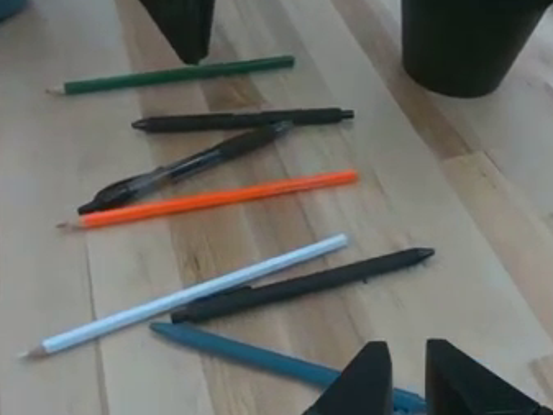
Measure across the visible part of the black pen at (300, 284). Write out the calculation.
True size: about 14.6 cm
Edge pixels: (171, 318), (433, 251)
Size in the image = sqrt((433 - 171)^2 + (318 - 251)^2) = 270 px
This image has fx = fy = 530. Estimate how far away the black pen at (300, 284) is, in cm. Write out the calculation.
Distance = focal length * true size / size in the image = 530 * 14.6 / 270 = 28.7 cm
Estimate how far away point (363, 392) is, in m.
0.078
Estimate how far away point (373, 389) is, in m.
0.080
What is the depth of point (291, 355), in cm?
26.5
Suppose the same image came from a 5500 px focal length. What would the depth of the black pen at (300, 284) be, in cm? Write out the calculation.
Distance = focal length * true size / size in the image = 5500 * 14.6 / 270 = 297.4 cm
